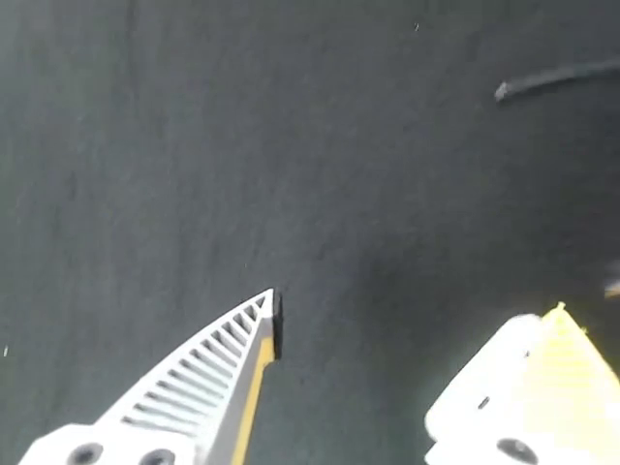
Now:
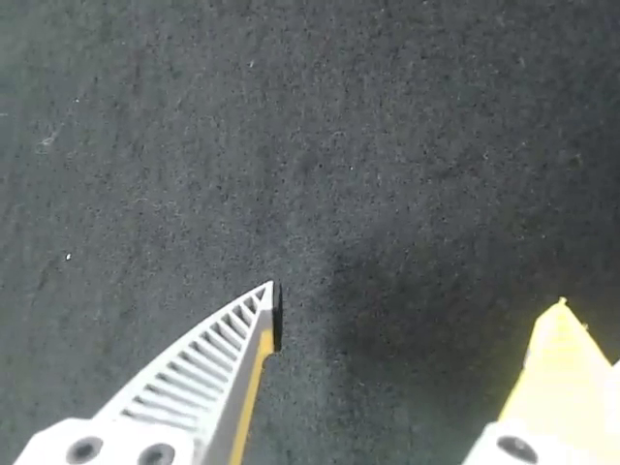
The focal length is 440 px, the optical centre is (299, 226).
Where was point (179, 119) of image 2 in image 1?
[107, 212]
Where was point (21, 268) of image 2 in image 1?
out of view
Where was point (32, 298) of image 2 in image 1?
out of view
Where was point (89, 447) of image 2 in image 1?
on the gripper
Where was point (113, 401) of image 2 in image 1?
on the gripper
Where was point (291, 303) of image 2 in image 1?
hidden
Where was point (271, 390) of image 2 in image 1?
hidden
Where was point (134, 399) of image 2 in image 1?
on the gripper
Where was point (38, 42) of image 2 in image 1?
out of view
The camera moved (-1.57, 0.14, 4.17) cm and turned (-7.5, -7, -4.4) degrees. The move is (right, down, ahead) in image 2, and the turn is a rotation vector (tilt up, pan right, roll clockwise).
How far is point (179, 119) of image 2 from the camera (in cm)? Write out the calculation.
Same point in image 1: (107, 212)
Lens distortion: small
Without the rotation = (107, 212) rotated by (7.5, 7, 4.4) degrees = (170, 143)
Shift in y = 143 − 119 = 24 px
Pixels from centre = 143 − 226 = -83 px
Depth = (focal length × move down − pixels from centre × move ahead) ÷ shift = (440 × 0.14 − (-83) × 4.17) ÷ 24 = (61.6 − (-346.11)) ÷ 24 = 407.71 ÷ 24 = 17.0 cm
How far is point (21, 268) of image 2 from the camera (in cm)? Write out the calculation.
Same point in image 1: out of view, so can't triangulate
Estimated depth ≈ 18.2 cm
